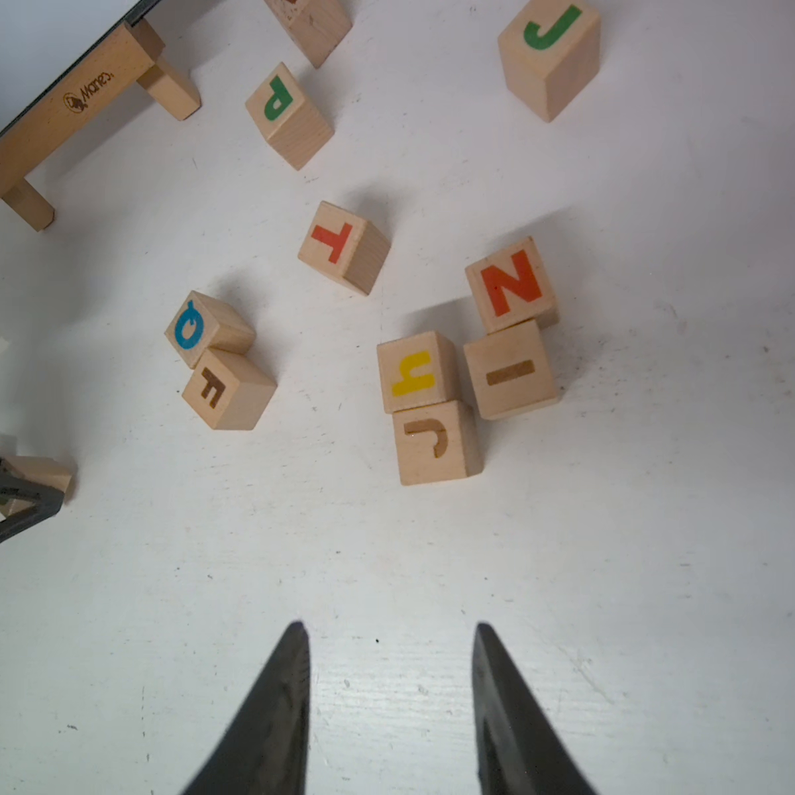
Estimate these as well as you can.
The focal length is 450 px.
(1) How much left-right adjustment before the fingers are lined up with the wooden block at (296,130) (centimeters)? Round it. Answer in JSON. Use signs: + is right.
Solution: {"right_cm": -5}
(2) Move the jaws to point at the light-wood letter block at (344,246): how far each way (centimeters)? Round it. Answer in JSON. Positive means right and down.
Solution: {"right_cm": -2, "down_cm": -5}
(3) How much does the wrist need to advance for the fingertips to be even with the wooden block at (296,130) (centimeters)? Round it. Answer in JSON.
Solution: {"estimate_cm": 21}
(4) camera to the light-wood letter block at (344,246) distance pls
(in centimeters) Round it. Answer in JSON.
Solution: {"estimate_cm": 21}
(5) which way in the cam pic up or down so the jaws face the wooden block at (296,130)
Answer in JSON.
Solution: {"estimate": "up"}
